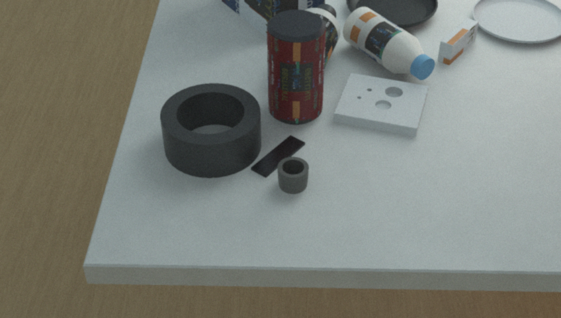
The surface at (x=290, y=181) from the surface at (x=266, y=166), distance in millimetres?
51
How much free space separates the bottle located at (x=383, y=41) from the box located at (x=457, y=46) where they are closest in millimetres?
30
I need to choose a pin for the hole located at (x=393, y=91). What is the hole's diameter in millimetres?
22
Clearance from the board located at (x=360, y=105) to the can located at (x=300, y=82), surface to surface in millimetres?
17
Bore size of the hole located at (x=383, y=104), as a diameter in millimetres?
19
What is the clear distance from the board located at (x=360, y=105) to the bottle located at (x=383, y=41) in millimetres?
7
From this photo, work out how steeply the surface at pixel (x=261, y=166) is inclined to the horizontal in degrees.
0
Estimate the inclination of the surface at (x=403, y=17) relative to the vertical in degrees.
90
